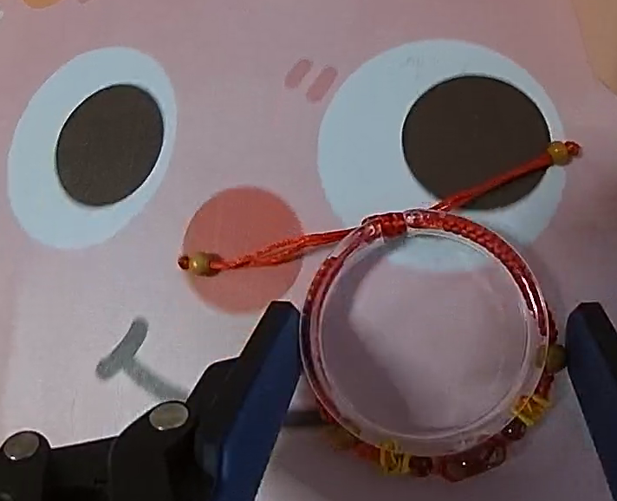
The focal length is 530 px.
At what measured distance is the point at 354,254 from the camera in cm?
13.6

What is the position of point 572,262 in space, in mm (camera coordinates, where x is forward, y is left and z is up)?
(126, -67, -4)

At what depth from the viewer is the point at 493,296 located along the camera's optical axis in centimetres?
12.8

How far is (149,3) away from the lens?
0.170 m

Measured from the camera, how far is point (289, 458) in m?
0.129

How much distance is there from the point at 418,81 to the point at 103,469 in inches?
4.95

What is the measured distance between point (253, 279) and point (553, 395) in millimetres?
82

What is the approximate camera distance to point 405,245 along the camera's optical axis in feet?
0.443

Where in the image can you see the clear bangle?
[428, 355]

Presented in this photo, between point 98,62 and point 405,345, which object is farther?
point 98,62

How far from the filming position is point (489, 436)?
114 mm

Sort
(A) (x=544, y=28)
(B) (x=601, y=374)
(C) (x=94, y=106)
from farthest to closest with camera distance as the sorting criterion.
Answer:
(C) (x=94, y=106)
(A) (x=544, y=28)
(B) (x=601, y=374)

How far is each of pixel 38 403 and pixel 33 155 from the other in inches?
3.13

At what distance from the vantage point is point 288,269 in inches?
5.49

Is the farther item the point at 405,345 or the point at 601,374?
the point at 405,345

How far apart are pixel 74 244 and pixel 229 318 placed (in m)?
0.056

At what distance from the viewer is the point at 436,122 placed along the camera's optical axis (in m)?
0.141

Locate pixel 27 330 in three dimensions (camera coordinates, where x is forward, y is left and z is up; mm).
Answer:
(150, 89, -27)
